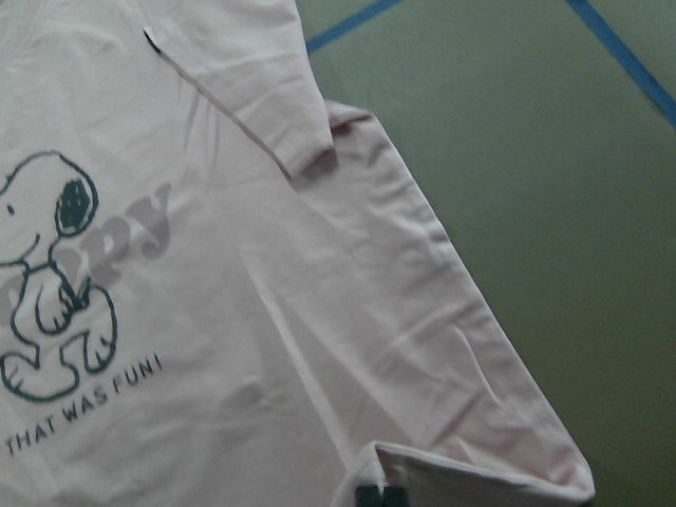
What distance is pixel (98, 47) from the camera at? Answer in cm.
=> Depth: 37.1 cm.
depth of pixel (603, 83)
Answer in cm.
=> Around 29.3 cm.
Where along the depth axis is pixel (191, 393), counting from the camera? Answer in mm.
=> 284 mm.
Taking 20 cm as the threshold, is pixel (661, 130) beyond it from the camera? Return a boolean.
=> true
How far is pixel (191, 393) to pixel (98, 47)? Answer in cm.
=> Around 27.2 cm, point to point.
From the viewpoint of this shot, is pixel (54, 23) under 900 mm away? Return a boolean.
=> true
